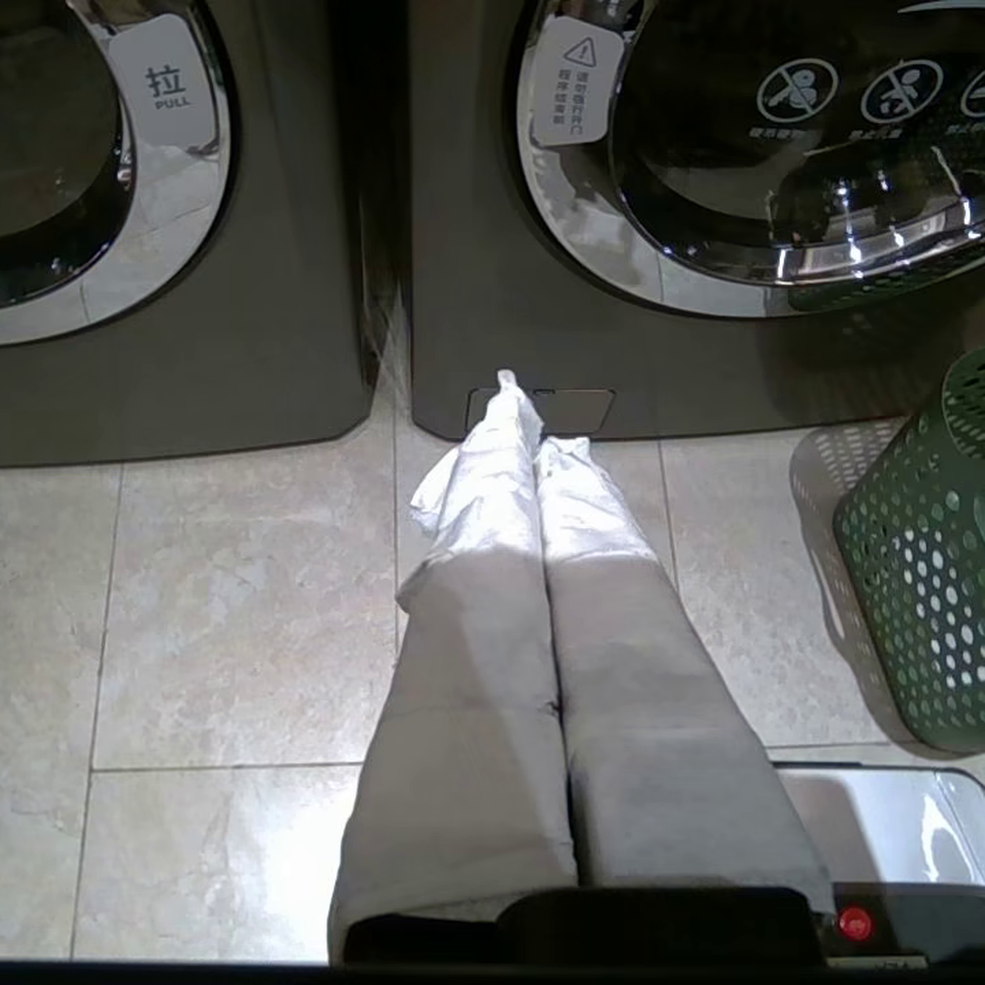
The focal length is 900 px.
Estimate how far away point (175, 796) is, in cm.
98.3
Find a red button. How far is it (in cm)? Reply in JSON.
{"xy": [852, 921], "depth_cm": 71.3}
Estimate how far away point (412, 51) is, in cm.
59.2
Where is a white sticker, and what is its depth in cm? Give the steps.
Pixel: (579, 49)
Endpoints: (532, 76), (611, 93)
Size in the image = sqrt((611 - 532)**2 + (93 - 76)**2) = 81 px
Actual size ~ 5.5 cm
Distance from the camera = focal length * actual size / size in the image = 900 * 5.5 / 81 = 61.1 cm
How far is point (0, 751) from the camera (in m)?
0.996
